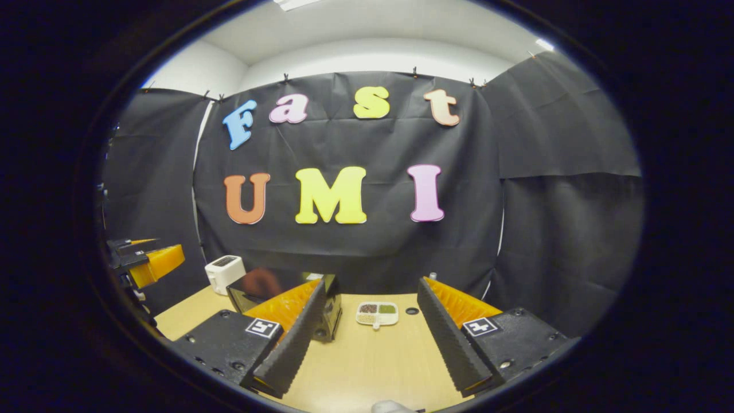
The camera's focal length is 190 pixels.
[request] Quick one: how much further out is the spot at (x=278, y=152) than the food tray at (x=377, y=314)? Tell me briefly.
[reply] I'd say 236mm.
[request] Estimate the camera's range to the spot at (x=240, y=156). Tell me briefly.
[reply] Depth: 844mm.
[request] For this image, is the spot at (x=457, y=148) less than 2000mm away from the camera? Reply YES or NO.
[reply] YES
[request] The spot at (x=417, y=224) is how far from the camera? Tell me briefly.
[reply] Its depth is about 814mm.
[request] How far into the scene is the spot at (x=400, y=271), counting from the camera? Tell me briefly.
[reply] Approximately 824mm.
[request] How far back from the lens is the spot at (x=245, y=122)? Tell me briefly.
[reply] Roughly 835mm from the viewpoint.
[request] How far is the spot at (x=379, y=74) from me, looking through this camera? Tell me briefly.
[reply] About 838mm.
